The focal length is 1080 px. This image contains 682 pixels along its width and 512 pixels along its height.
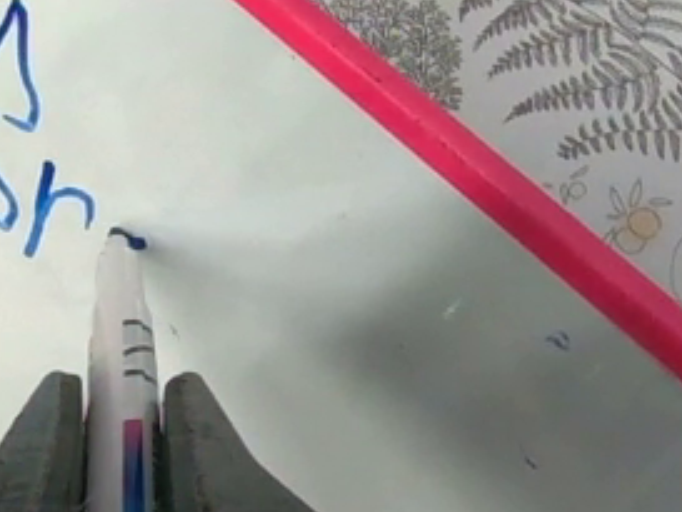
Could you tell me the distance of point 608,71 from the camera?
411mm

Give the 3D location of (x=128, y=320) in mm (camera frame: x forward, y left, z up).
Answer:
(159, 32, -10)

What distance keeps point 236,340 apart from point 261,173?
0.110 feet

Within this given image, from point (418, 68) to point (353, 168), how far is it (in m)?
0.257

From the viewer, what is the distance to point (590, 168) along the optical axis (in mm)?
402

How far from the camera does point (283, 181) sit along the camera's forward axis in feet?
0.568

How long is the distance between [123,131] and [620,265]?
8.8cm

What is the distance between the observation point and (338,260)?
0.567ft

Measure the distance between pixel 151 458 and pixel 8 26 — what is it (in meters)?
0.107

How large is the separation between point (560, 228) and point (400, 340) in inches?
1.31

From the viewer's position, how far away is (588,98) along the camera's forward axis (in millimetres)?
409

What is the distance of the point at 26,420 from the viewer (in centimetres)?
11.9

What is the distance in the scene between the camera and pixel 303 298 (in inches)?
7.08

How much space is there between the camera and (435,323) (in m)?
0.166

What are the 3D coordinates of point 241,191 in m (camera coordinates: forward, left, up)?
(0.179, 0.017, 0.011)

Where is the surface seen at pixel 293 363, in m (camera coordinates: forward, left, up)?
(0.186, 0.009, -0.018)

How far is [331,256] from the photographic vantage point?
0.569ft

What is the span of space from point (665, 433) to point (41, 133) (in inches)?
4.79

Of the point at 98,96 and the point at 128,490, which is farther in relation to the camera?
the point at 98,96
